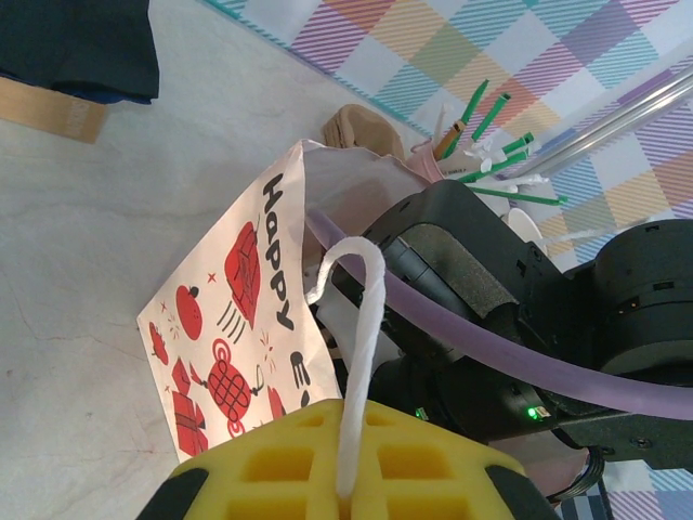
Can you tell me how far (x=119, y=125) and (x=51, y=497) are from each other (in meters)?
0.328

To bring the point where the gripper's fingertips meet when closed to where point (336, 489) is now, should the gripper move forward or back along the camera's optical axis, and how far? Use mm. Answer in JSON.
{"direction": "back", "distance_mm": 34}

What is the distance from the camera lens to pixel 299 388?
160mm

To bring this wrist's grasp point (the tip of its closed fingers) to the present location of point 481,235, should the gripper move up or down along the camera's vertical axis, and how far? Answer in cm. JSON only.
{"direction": "up", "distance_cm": 4.5}

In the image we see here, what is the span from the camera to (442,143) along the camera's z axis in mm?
537

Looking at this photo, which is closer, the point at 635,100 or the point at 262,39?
the point at 262,39

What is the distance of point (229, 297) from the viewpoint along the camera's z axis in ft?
0.671

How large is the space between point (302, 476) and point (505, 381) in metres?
0.135

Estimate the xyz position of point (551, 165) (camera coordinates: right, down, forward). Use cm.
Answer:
(46.1, -21.0, 92.2)

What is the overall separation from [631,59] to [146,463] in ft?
3.027

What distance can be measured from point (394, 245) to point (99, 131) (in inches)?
14.13

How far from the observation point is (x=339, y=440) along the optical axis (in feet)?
0.227

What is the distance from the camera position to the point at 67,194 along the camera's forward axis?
0.366 meters

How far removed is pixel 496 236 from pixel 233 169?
0.382 m

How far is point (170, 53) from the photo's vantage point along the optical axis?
50.2 cm

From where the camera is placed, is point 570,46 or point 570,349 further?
point 570,46

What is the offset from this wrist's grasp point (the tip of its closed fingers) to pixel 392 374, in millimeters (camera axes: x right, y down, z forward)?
(29, 29, 148)

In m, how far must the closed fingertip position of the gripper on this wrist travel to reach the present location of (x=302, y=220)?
0.082

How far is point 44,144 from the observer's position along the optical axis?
1.216ft

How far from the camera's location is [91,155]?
15.48 inches

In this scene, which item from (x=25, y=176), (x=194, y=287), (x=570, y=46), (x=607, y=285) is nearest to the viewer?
(x=607, y=285)

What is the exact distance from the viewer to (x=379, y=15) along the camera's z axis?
0.638 metres

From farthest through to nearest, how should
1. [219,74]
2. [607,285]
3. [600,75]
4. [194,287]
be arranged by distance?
[600,75] → [219,74] → [194,287] → [607,285]

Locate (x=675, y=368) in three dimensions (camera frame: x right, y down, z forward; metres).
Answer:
(0.104, 0.033, 0.131)

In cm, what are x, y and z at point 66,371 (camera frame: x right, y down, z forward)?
(-20.5, 8.2, 31.6)

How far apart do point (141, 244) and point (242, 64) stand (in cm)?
31.5

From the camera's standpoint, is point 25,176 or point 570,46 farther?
point 570,46
